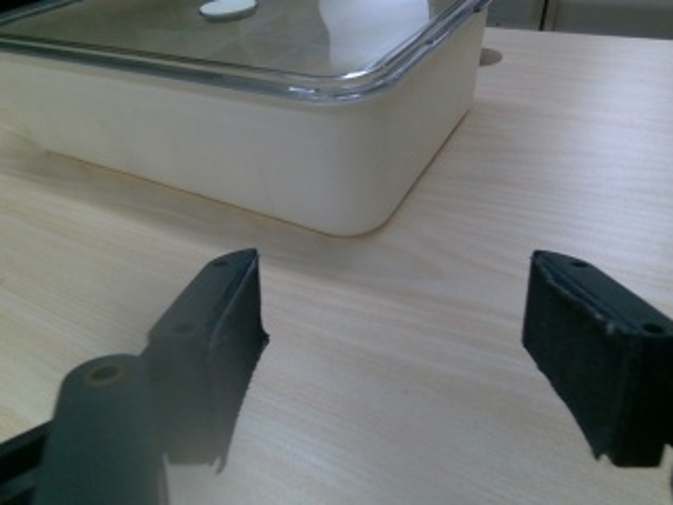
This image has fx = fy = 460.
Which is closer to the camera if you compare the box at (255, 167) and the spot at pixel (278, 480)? Looks like the spot at pixel (278, 480).
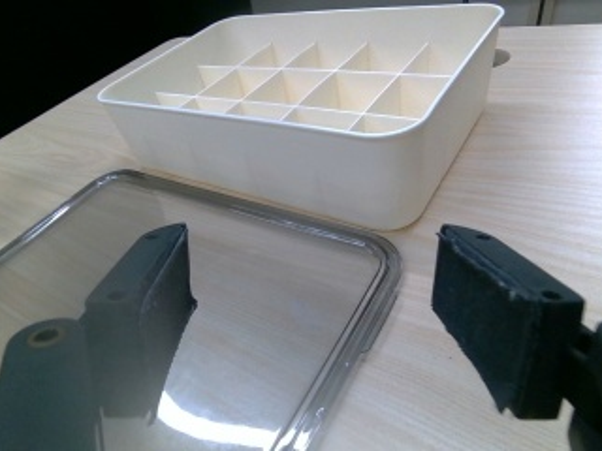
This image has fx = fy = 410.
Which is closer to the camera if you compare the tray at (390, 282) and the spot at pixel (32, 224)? Looks like the tray at (390, 282).
